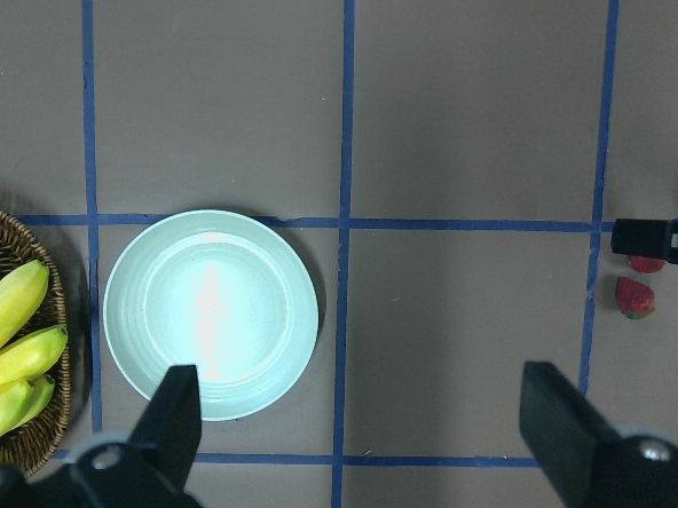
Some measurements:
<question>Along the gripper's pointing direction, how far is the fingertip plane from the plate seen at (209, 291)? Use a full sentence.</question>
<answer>Along the gripper's pointing direction, the plate seen at (209, 291) lies ahead of the fingertips by 34.1 centimetres.</answer>
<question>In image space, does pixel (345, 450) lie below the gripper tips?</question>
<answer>Yes.</answer>
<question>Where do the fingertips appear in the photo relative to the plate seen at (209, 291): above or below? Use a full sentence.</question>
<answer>In the photo, the fingertips are below the plate seen at (209, 291).</answer>
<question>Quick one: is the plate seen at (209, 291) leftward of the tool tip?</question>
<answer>Yes</answer>
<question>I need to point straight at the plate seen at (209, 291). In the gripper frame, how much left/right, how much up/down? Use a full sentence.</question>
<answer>The sideways and vertical offset from the gripper's axis to the plate seen at (209, 291) is 12.6 centimetres to the left and 7.6 centimetres down.</answer>
